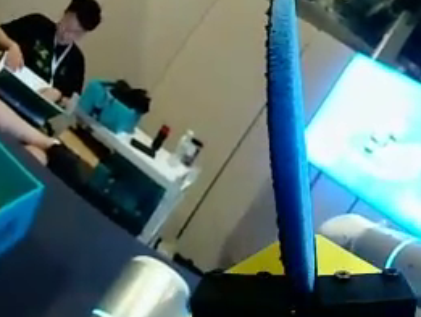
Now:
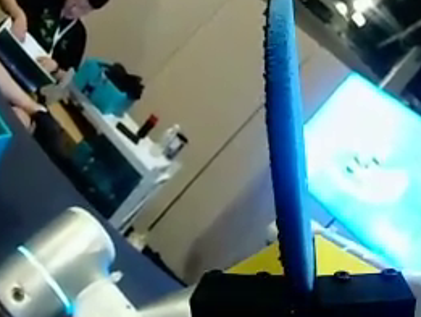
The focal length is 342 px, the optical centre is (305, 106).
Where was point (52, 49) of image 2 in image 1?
[52, 78]
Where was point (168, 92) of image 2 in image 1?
[172, 98]
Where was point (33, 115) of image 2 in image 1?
[47, 150]
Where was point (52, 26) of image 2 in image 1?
[47, 56]
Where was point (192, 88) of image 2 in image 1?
[197, 91]
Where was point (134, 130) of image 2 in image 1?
[148, 143]
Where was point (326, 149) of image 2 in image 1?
[341, 134]
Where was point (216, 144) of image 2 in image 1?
[231, 143]
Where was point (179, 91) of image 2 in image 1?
[184, 96]
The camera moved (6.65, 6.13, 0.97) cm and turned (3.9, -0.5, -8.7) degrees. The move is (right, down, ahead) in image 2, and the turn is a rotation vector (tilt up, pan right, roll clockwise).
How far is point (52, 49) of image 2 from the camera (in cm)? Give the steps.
Same point in image 1: (52, 78)
Lens distortion: too large to triangulate
Depth by eye ≈ 144.1 cm
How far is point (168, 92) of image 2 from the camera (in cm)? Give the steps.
Same point in image 1: (172, 98)
Lens distortion: too large to triangulate
Depth by eye ≈ 218.5 cm
